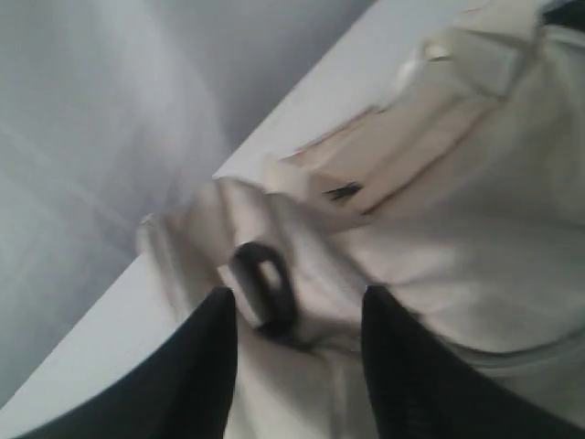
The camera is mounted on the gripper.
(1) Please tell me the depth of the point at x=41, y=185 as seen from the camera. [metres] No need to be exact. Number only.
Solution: 0.60
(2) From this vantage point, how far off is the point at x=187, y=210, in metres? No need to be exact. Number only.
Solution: 0.29
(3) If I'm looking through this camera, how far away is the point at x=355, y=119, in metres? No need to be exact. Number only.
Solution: 0.54
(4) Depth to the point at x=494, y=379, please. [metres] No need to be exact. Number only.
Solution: 0.18
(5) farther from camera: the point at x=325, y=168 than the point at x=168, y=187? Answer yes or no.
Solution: No.
